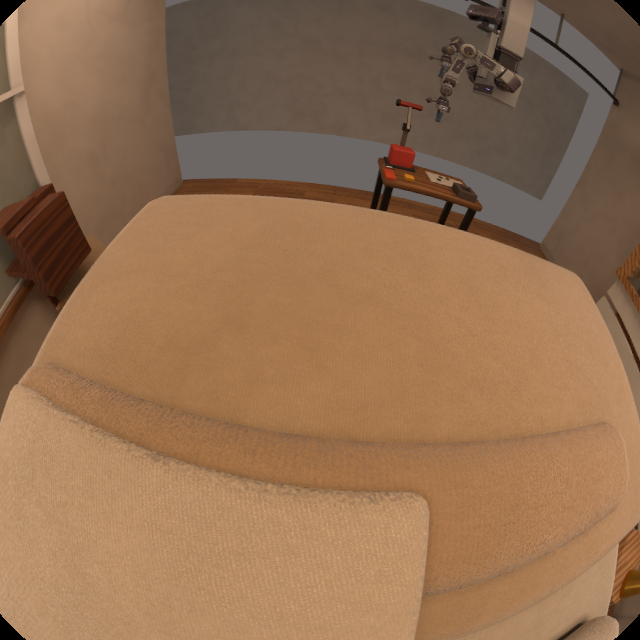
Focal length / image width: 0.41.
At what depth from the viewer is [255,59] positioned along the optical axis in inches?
117.41

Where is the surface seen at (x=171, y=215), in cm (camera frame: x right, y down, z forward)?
(-52.4, -36.9, 77.2)

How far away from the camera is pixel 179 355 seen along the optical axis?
0.477m

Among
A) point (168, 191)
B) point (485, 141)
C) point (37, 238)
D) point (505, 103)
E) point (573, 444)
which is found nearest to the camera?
point (573, 444)

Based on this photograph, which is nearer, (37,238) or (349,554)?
(349,554)

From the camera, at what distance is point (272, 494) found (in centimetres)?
28.5

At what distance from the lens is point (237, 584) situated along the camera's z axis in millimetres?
196

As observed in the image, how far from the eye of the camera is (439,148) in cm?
411.6

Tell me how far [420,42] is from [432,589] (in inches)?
231.69

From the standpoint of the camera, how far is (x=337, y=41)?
2.667 metres

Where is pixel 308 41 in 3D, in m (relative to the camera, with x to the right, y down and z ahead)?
(-0.200, -4.848, 2.695)

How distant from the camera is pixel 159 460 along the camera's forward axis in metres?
0.291

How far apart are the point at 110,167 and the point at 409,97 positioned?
190.41 inches

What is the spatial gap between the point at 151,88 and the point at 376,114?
155.27 inches

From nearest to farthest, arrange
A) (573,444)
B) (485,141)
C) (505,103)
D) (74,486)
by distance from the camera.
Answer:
(74,486) < (573,444) < (505,103) < (485,141)

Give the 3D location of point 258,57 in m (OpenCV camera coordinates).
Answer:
(-1.118, -4.773, 2.951)

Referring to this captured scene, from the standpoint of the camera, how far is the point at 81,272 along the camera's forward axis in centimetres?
102.9

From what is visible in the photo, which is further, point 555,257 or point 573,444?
point 555,257

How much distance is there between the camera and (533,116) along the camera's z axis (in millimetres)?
2867

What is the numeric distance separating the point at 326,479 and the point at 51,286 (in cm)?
137.6

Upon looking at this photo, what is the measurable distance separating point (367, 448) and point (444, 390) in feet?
0.696

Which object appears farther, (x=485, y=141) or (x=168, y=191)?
(x=485, y=141)

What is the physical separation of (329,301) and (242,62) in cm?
550.4
